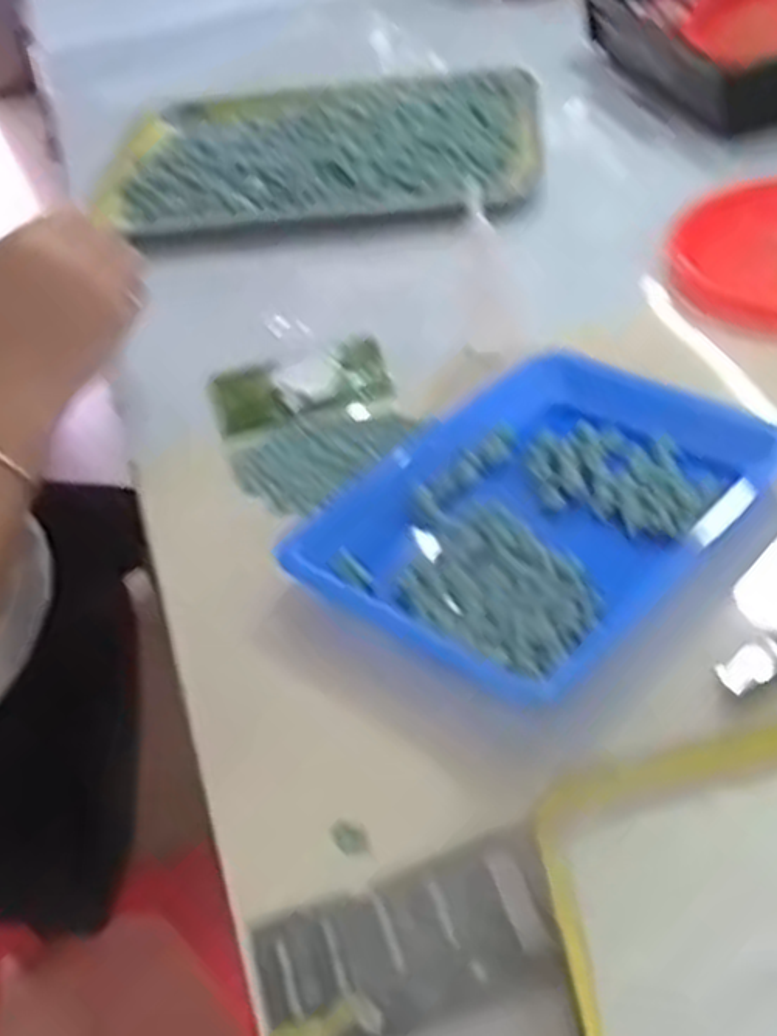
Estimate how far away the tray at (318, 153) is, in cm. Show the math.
Endpoints: (104, 173), (541, 138)
Actual size ≈ 36.4 cm
Size in the image = √((541 − 104)² + (173 − 138)²) = 438 px
Focal length ≈ 1170 px
Distance = focal length × actual size ÷ size in the image = 1170 × 36.4 ÷ 438 = 97.2 cm
